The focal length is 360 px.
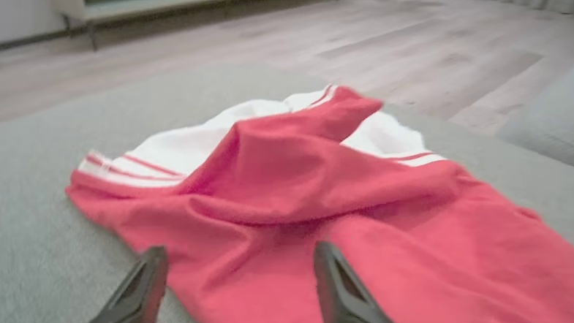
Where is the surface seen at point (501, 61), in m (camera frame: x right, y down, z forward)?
(0.983, -0.447, 1.906)

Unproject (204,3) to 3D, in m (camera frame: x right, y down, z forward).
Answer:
(-0.573, -1.072, 2.633)

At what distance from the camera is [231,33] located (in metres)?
2.156

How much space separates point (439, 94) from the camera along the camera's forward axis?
1497mm

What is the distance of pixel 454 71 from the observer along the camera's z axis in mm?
1740

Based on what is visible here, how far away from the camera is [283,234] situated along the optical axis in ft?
0.630

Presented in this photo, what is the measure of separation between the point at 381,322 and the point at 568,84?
677mm

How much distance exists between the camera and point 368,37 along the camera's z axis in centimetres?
217.7

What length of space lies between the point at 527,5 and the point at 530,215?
366.7 cm

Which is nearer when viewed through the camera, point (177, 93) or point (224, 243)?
point (224, 243)

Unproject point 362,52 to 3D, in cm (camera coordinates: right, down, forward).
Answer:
(35.4, -51.7, 193.6)

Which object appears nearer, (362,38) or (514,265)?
(514,265)

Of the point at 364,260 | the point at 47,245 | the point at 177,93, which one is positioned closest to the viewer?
the point at 364,260

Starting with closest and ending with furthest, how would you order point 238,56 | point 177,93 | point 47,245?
1. point 47,245
2. point 177,93
3. point 238,56

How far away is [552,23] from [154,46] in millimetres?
2525

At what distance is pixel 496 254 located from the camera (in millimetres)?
196

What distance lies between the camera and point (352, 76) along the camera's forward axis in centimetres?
163.9

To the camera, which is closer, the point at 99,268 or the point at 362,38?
the point at 99,268

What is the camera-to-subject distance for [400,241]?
0.614 ft

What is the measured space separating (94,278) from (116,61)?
174.1cm

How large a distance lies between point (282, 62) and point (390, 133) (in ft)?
5.055

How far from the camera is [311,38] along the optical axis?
2123 millimetres

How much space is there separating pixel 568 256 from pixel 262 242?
147 millimetres
